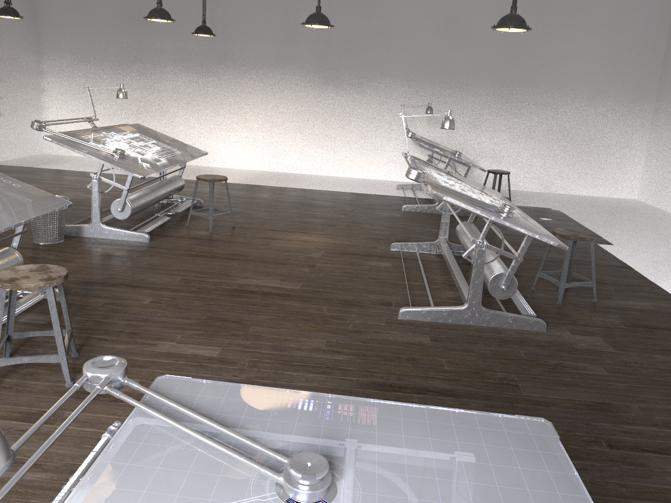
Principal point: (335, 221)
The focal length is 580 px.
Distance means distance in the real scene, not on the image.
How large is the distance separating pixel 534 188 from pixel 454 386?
7.60m

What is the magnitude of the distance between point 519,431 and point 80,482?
2.90 feet

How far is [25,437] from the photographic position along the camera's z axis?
1033 mm

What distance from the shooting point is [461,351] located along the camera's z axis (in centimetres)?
347

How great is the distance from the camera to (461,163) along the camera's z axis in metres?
7.40

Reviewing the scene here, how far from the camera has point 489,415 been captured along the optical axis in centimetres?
133

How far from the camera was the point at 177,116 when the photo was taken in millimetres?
10071

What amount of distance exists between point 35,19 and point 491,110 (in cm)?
783

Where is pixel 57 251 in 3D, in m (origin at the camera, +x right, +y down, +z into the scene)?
(-2.32, 0.25, 4.83)

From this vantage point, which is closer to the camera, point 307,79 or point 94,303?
point 94,303

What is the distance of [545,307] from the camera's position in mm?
4318

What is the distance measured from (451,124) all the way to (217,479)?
3863 mm

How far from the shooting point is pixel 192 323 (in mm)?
3596

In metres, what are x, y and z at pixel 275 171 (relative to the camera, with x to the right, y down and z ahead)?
(-1.05, -0.86, 10.14)

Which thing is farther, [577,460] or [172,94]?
[172,94]

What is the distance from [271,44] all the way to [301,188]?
8.97ft

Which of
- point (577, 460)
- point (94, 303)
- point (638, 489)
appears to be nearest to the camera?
point (638, 489)

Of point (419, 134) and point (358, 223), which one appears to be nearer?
point (358, 223)

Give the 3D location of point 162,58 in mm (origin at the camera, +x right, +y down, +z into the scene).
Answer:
(-2950, -2768, 9876)

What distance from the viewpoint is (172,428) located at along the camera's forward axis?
1.17 metres

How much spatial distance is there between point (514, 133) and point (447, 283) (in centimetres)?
586

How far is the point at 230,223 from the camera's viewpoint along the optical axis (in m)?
6.19

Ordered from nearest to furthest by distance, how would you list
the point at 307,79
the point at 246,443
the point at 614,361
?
the point at 246,443
the point at 614,361
the point at 307,79
